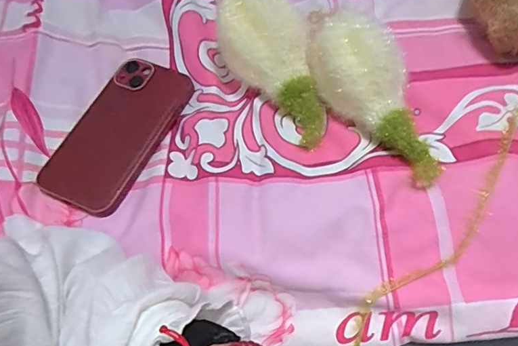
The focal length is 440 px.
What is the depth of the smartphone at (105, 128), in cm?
36.7
